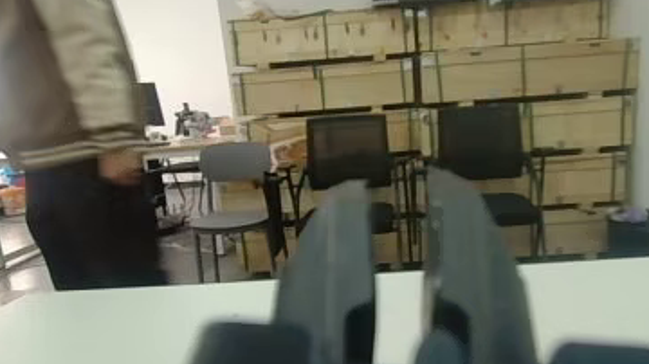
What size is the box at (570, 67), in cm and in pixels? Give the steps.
Physical size ≈ 47.9 cm
Opposite edges: (524, 70), (623, 65)
Size in the image = sqrt((623 - 524)^2 + (70 - 65)^2) = 99 px
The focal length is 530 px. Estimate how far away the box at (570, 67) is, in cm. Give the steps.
Depth = focal length * physical size / size in the image = 530 * 47.9 / 99 = 256.4 cm
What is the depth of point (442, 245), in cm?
8.9
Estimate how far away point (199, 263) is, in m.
2.952
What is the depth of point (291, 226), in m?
2.689
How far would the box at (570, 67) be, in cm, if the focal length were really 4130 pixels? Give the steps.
Depth = focal length * physical size / size in the image = 4130 * 47.9 / 99 = 1998.3 cm
